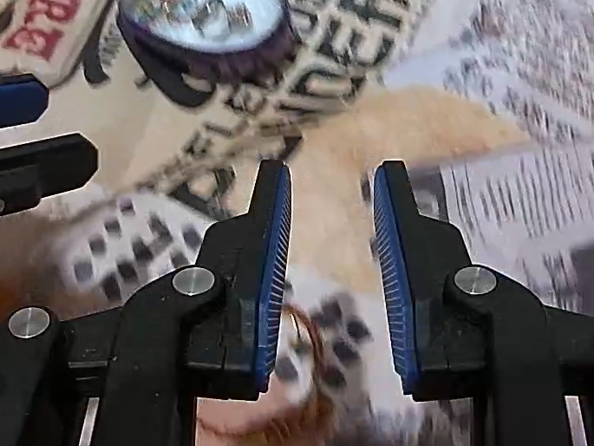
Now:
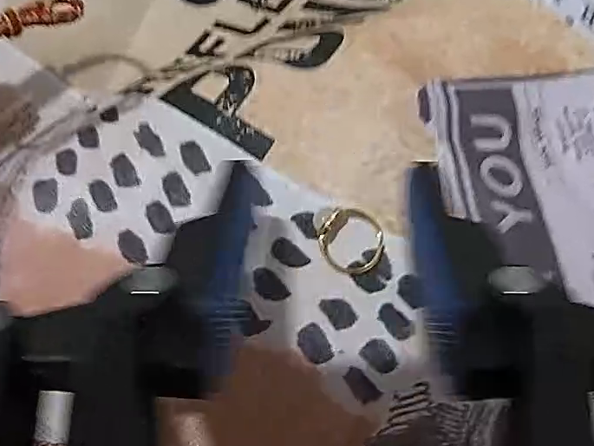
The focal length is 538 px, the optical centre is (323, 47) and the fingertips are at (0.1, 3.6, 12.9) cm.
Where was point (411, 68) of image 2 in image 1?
[357, 161]
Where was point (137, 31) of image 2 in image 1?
[142, 137]
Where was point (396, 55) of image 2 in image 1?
[345, 151]
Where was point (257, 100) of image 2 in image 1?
[238, 194]
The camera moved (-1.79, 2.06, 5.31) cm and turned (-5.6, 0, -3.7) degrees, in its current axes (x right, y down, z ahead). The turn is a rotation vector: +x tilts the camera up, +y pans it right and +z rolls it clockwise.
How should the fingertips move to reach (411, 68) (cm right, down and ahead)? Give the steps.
Same point in image 1: (357, 161)
Lens distortion: small
With the camera's turn undone = (357, 161) rotated by (5.6, 0, 3.7) degrees = (351, 109)
Parallax in x = 351 − 411 = -60 px
Pixels from centre = 351 − 323 = 28 px
Depth = (focal length × move right − pixels from centre × move ahead) ÷ parallax = (538 × (-1.79) − 28 × 5.31) ÷ (-60) = (-963.02 − 148.68) ÷ (-60) = -1111.7 ÷ (-60) = 18.5 cm
Right of the camera = (x − centre x) × depth ÷ focal length = (411 − 323) × 18.5 ÷ 538 = 3.0 cm
Down from the camera = (y − centre y) × depth ÷ focal length = (68 − 47) × 18.5 ÷ 538 = 0.7 cm
Offset = (right, down, depth) − fingertips = (3.0, 0.7, 18.5) − (0.1, 3.6, 12.9) = (2.9, -2.9, 5.6) cm
Between the fingers? no
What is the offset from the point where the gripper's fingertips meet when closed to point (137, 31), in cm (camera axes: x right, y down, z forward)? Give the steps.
Same point in image 1: (142, 137)
Lens distortion: too large to triangulate
Depth ≈ 22.7 cm
Right of the camera ≈ -8.2 cm
Down from the camera ≈ -0.7 cm
Offset = (right, down, depth) − fingertips = (-8.2, -0.7, 22.7) − (0.1, 3.6, 12.9) = (-8.3, -4.3, 9.8) cm
Between the fingers? no
